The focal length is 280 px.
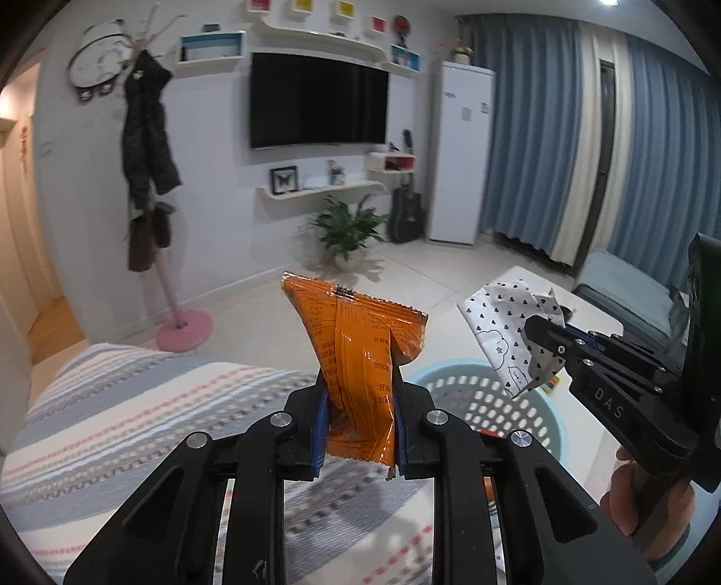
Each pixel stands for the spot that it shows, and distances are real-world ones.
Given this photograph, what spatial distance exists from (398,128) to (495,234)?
1.464m

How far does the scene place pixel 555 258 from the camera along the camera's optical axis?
210.6cm

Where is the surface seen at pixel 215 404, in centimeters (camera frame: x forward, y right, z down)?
(24.9, -15.4, 11.3)

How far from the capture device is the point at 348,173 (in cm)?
194.3

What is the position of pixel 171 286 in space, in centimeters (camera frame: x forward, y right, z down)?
(124.6, -102.0, -6.3)

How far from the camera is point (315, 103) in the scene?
1445 millimetres

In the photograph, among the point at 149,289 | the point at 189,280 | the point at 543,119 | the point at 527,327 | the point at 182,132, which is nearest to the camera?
the point at 527,327

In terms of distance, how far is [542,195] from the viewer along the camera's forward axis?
6.579ft

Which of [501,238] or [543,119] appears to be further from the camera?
[501,238]

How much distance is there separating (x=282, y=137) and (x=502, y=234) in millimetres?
2277

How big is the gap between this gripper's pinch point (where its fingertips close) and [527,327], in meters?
0.133

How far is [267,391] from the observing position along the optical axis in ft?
0.895

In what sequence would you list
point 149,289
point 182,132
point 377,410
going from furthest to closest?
1. point 149,289
2. point 182,132
3. point 377,410

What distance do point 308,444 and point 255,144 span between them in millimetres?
1702

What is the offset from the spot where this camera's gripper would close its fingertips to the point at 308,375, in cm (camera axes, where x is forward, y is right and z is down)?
(17.2, -5.8, 5.3)

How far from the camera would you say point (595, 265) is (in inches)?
52.81

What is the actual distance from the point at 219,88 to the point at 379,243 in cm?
185.5

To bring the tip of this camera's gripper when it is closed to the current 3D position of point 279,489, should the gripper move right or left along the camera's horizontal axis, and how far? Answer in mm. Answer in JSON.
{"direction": "left", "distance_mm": 19}

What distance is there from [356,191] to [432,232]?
0.877 m

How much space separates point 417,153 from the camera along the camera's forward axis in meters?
2.295

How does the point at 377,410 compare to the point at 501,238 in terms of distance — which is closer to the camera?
the point at 377,410

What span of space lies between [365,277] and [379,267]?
188mm

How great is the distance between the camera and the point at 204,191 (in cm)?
133.5

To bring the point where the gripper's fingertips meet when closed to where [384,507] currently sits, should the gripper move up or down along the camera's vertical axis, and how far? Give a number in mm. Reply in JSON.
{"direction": "down", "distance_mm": 139}

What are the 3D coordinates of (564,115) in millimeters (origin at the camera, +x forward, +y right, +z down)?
(1488, 1754, -1567)

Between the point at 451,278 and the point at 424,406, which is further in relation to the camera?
the point at 451,278

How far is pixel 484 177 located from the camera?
2130mm
